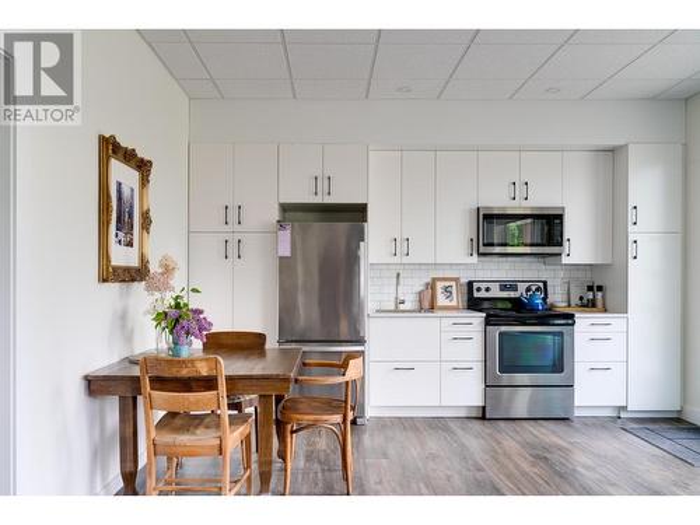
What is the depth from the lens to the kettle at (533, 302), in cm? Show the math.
Edge pixels: (521, 301), (545, 301)
Real span across the line of sight ≈ 21.7 cm
Span in pixels = 545 − 521 = 24 px
Focal length ≈ 540 px
Distance from the camera = focal length × real span / span in pixels = 540 × 21.7 / 24 = 488.2 cm
